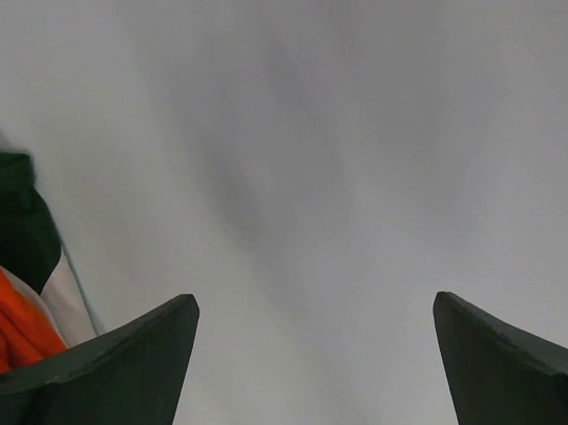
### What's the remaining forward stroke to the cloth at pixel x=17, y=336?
Around 0.039 meters to go.

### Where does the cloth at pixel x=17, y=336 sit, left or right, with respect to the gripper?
It's left for the cloth at pixel x=17, y=336.

